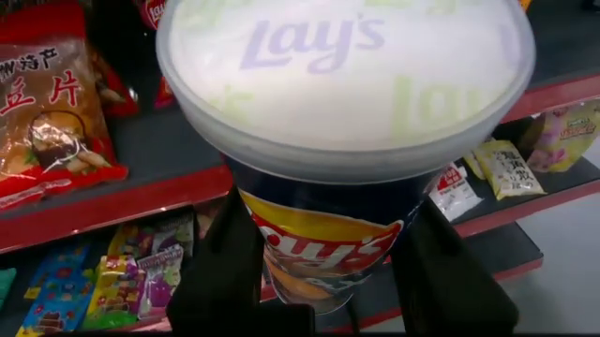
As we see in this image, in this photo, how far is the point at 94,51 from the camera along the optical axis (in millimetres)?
465

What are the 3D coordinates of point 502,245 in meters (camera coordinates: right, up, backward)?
(0.772, -0.270, -1.142)

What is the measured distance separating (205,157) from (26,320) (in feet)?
2.072

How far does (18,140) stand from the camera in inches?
14.67

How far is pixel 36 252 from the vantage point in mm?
780

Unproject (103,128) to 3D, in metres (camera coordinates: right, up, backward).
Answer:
(-0.261, 0.061, -0.413)

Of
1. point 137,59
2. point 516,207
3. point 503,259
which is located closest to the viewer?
point 137,59

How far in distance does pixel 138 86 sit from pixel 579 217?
1729 mm

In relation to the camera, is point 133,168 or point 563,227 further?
point 563,227

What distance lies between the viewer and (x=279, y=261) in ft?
0.296

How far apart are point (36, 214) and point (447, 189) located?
2.738ft

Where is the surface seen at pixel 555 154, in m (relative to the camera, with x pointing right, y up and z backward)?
(0.700, 0.052, -0.819)

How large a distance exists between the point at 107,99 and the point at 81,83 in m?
0.079

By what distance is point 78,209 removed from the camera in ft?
1.232

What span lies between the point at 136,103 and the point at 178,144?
142mm

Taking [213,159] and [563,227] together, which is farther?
[563,227]

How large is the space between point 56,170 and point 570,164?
1168 millimetres

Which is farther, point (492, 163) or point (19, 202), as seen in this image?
point (492, 163)

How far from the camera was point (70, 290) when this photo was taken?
705 mm

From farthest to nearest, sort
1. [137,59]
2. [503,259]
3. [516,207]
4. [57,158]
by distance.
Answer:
[503,259] > [516,207] > [137,59] > [57,158]

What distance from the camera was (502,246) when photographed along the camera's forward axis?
1.139 m

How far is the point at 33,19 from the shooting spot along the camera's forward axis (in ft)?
1.380

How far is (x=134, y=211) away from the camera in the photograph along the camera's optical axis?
0.387 m
